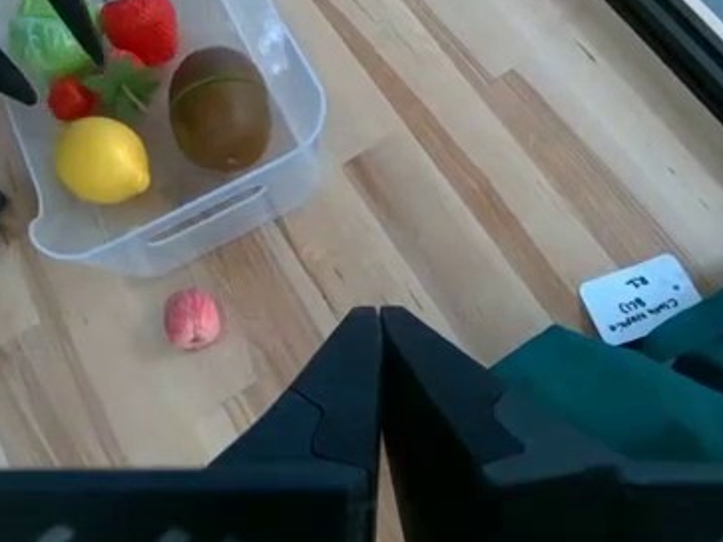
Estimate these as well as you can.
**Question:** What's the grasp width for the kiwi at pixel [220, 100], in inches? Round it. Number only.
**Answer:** 2

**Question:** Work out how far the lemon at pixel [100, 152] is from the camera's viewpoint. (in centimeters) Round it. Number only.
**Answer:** 34

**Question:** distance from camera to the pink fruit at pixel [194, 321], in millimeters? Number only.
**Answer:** 327

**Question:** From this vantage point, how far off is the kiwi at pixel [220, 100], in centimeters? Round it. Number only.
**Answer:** 33

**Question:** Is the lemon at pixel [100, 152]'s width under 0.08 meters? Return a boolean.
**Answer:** true

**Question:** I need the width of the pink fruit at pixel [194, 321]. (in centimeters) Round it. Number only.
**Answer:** 3

